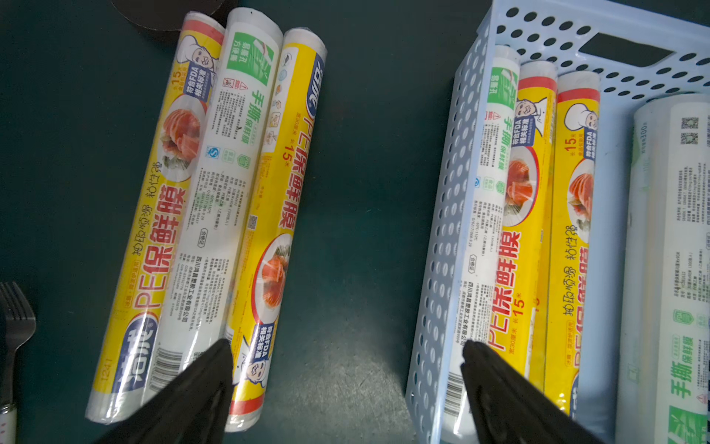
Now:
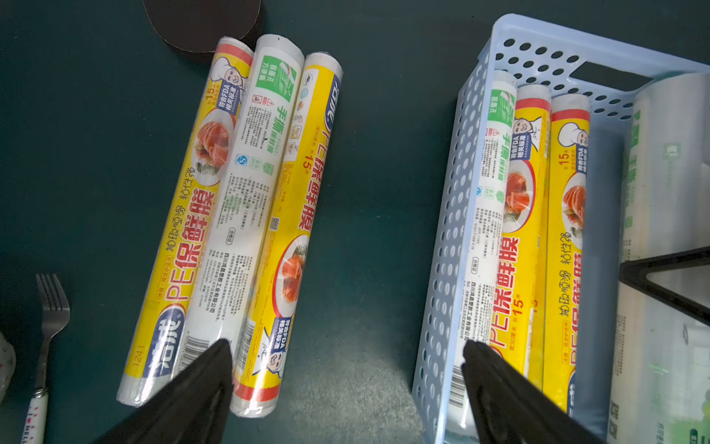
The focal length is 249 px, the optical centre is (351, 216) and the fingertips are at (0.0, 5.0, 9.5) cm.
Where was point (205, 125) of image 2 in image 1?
[172, 114]
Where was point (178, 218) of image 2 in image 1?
[145, 219]
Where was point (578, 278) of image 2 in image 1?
[584, 275]
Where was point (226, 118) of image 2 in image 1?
[196, 106]
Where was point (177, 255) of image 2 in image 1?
[145, 260]
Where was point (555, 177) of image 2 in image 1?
[561, 164]
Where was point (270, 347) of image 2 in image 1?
[250, 357]
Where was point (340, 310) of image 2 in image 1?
[328, 312]
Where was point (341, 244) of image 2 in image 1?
[328, 242]
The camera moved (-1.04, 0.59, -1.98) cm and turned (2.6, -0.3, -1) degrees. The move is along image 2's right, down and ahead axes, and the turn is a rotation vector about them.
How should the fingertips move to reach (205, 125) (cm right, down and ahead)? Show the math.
Match in image 1: (172, 114)
Lens distortion: small
Without the rotation = (172, 114) rotated by (-2.6, 0.3, 1) degrees = (179, 124)
Parallax in x = 179 − 205 = -26 px
Pixels from centre = 179 − 351 = -172 px
Depth = (focal length × move right − pixels from centre × move ahead) ÷ parallax = (249 × (-1.04) − (-172) × (-1.98)) ÷ (-26) = (-258.96 − 340.56) ÷ (-26) = -599.52 ÷ (-26) = 23.1 cm
Right of the camera ≈ -13.6 cm
Down from the camera ≈ -7.9 cm
Offset = (right, down, depth) − fingertips = (-13.6, -7.9, 23.1) − (0.0, 5.0, 9.5) = (-13.6, -12.9, 13.6) cm
Between the fingers? no
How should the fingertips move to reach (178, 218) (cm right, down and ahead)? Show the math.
Match in image 1: (145, 219)
Lens distortion: small
Without the rotation = (145, 219) rotated by (-2.6, 0.3, 1) degrees = (147, 227)
Parallax in x = 147 − 178 = -31 px
Pixels from centre = 147 − 351 = -204 px
Depth = (focal length × move right − pixels from centre × move ahead) ÷ parallax = (249 × (-1.04) − (-204) × (-1.98)) ÷ (-31) = (-258.96 − 403.92) ÷ (-31) = -662.88 ÷ (-31) = 21.4 cm
Right of the camera = (x − centre x) × depth ÷ focal length = (178 − 351) × 21.4 ÷ 249 = -14.9 cm
Down from the camera = (y − centre y) × depth ÷ focal length = (218 − 216) × 21.4 ÷ 249 = 0.2 cm
Offset = (right, down, depth) − fingertips = (-14.9, 0.2, 21.4) − (0.0, 5.0, 9.5) = (-14.9, -4.8, 11.9) cm
Between the fingers? no
